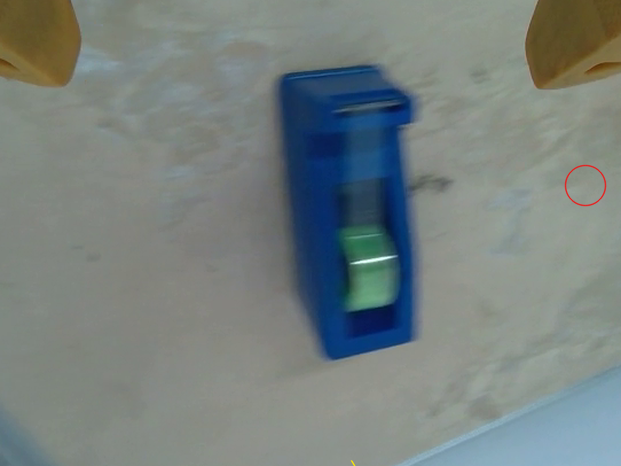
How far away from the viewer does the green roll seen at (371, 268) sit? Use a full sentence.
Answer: The picture puts the green roll seen at (371, 268) at a depth of 0.223 m.
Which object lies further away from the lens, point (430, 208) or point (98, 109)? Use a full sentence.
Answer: Given point (430, 208) and point (98, 109), the farther one from the lens is point (430, 208).
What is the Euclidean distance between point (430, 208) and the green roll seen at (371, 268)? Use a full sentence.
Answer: distance from point (430, 208) to the green roll seen at (371, 268) is roughly 0.108 m
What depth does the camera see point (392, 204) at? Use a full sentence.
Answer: The camera is separated from point (392, 204) by 0.234 m.
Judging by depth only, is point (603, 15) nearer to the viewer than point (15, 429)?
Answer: yes
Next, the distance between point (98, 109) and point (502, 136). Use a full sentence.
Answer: A straight line from point (98, 109) to point (502, 136) would be 0.247 m long.
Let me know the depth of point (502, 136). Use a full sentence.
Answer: The z-distance from the camera to point (502, 136) is 0.300 m.
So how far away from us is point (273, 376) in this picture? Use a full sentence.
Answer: Along the camera's viewing axis, point (273, 376) is 0.342 m out.
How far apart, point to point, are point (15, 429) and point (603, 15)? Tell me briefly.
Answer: Straight-line distance, point (15, 429) to point (603, 15): 0.389 m.
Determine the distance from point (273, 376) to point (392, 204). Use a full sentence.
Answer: The vector from point (273, 376) to point (392, 204) has a length of 0.178 m.
